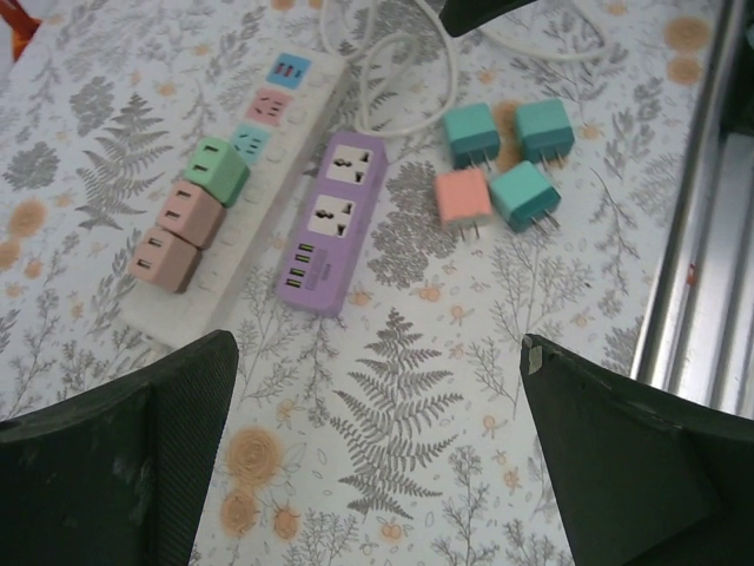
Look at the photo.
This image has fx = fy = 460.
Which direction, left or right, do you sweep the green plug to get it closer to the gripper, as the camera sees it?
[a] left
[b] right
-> [b]
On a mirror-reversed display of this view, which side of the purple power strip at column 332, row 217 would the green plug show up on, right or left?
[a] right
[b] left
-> [a]
